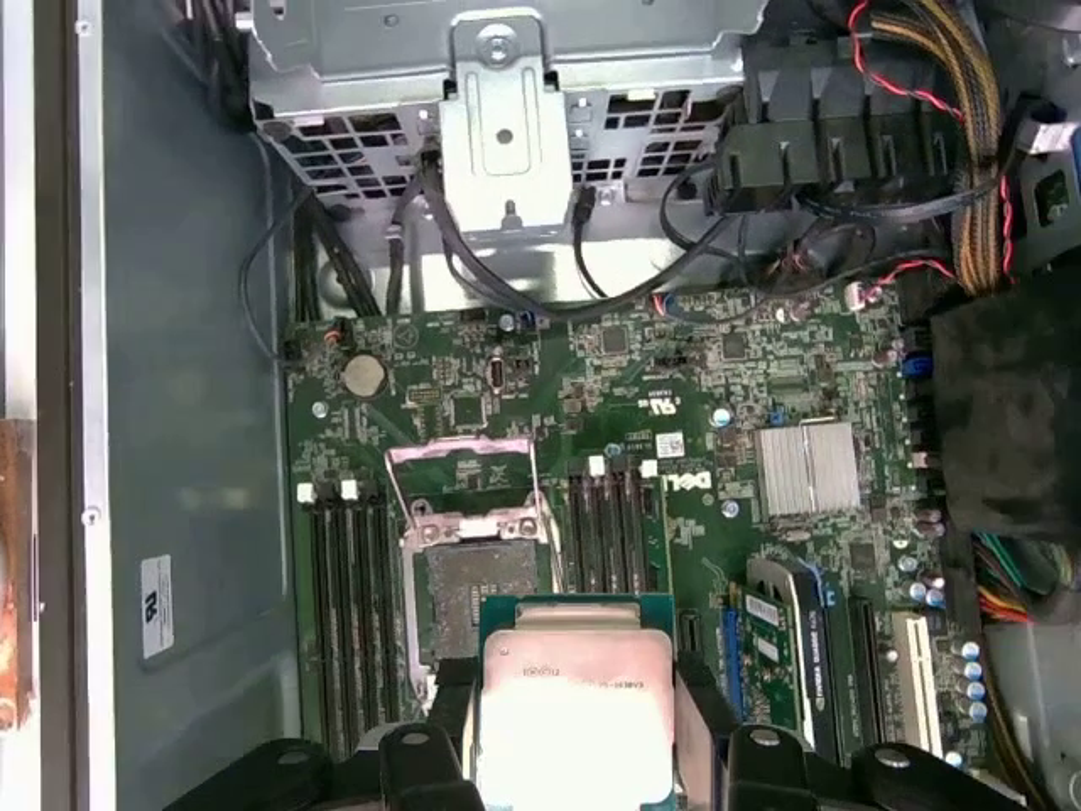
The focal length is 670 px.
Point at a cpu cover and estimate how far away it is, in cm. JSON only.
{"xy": [465, 448], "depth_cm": 32.6}
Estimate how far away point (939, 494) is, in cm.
32.1
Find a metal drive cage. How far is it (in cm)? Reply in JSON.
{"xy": [507, 85], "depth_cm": 25.6}
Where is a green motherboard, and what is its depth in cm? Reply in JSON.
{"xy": [676, 364], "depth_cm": 32.5}
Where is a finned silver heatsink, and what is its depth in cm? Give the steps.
Position in the image: (808, 468)
Edges: (762, 473), (857, 464)
Size in pixels = sqrt((857 - 762)^2 + (473 - 464)^2) = 95 px
Physical size ≈ 4.5 cm
Distance = focal length * physical size / size in pixels = 670 * 4.5 / 95 = 31.7 cm
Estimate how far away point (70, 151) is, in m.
0.182
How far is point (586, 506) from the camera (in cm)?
31.7
